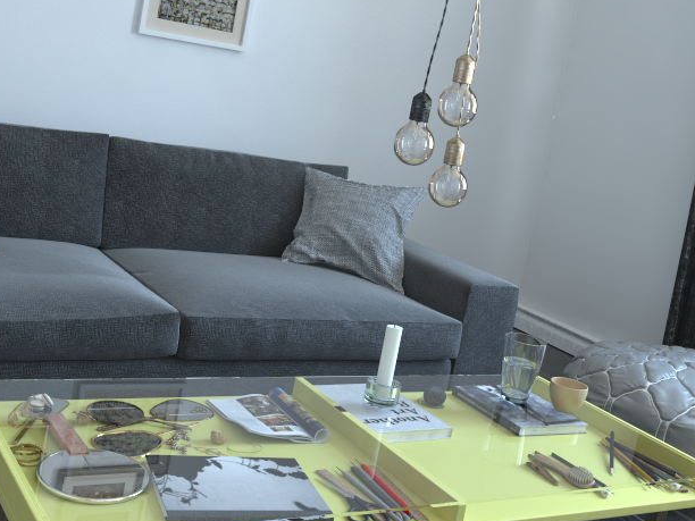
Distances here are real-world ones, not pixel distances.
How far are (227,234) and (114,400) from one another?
8368mm

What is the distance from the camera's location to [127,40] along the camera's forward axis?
142 inches

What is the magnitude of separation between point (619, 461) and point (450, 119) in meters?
9.30

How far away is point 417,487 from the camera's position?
35.3 feet

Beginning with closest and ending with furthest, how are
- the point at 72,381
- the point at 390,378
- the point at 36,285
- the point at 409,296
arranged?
the point at 390,378 → the point at 36,285 → the point at 409,296 → the point at 72,381

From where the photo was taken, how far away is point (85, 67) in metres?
3.55

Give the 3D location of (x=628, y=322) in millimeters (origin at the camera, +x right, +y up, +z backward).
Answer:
(1205, -266, -4299)

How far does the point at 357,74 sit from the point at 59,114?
1235mm

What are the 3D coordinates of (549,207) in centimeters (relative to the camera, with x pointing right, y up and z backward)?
(96, 25, -474)

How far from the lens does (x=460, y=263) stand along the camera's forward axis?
3.48 metres

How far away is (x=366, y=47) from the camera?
411 centimetres

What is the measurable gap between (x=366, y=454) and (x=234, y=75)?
7799 mm

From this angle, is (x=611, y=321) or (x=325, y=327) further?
(x=611, y=321)

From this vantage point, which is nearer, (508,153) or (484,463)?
(508,153)

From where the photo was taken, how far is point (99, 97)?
11.8 ft

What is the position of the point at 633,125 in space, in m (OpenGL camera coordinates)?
(1.25, 0.59, -4.32)

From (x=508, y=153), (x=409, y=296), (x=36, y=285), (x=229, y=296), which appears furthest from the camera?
(x=508, y=153)

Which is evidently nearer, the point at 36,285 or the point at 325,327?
the point at 36,285

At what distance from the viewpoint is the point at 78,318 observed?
255 centimetres

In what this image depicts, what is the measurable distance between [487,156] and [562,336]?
894mm

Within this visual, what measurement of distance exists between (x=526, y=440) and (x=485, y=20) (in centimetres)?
725

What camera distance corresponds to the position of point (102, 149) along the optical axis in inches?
129

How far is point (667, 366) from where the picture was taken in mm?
3102
